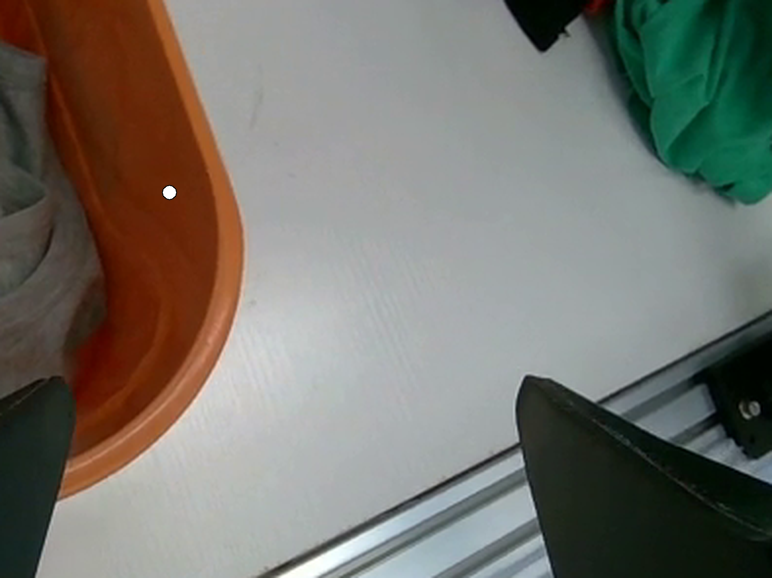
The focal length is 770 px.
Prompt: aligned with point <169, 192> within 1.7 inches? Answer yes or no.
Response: No.

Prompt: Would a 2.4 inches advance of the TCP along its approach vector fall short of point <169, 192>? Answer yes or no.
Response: Yes.

